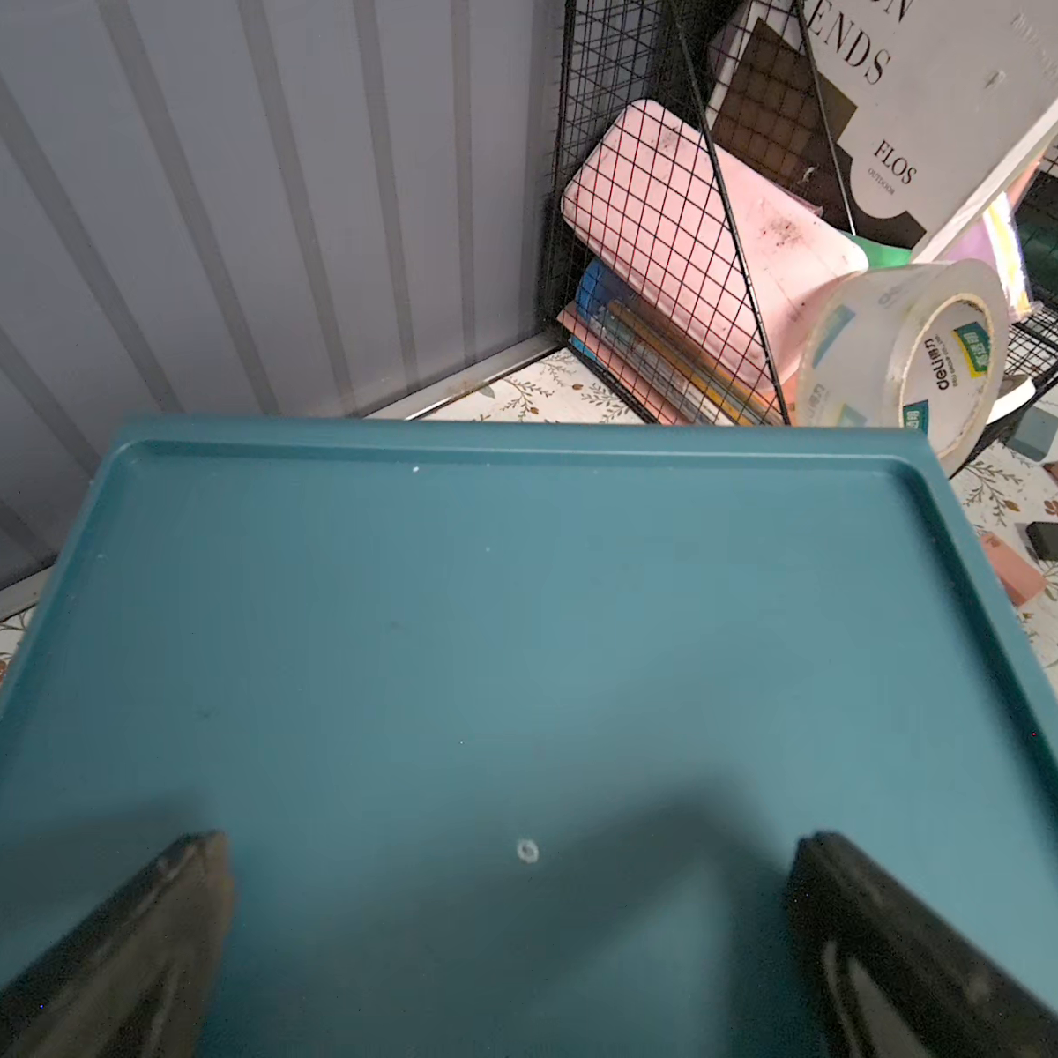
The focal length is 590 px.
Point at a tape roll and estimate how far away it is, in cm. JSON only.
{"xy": [905, 350], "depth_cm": 28.9}
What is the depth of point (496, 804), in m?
0.105
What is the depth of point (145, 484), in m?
0.138
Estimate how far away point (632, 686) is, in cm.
11.7
